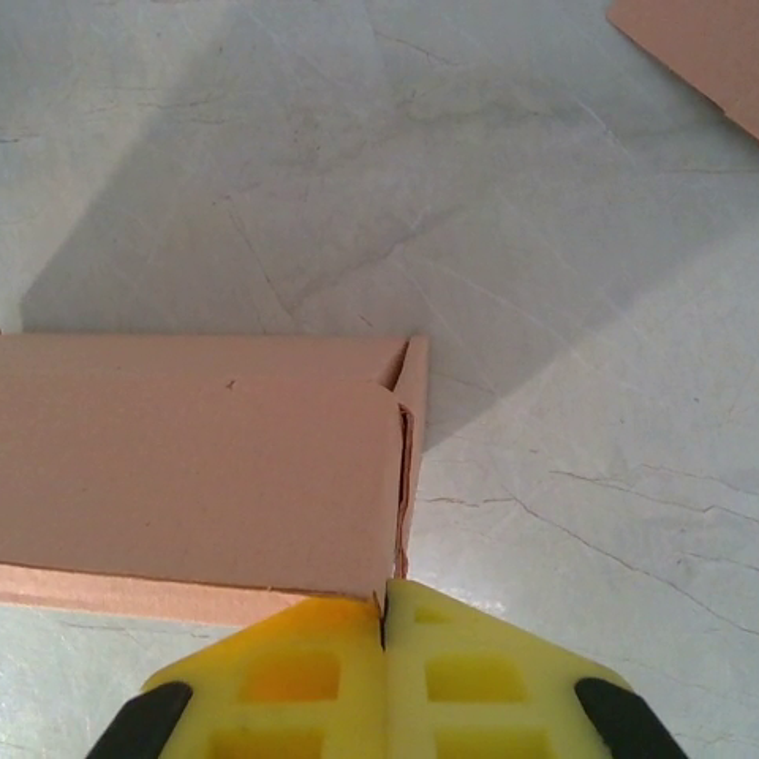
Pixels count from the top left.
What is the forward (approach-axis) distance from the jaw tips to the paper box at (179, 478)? 0.007m
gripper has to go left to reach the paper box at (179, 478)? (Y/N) Y
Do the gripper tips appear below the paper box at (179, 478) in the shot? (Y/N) Y
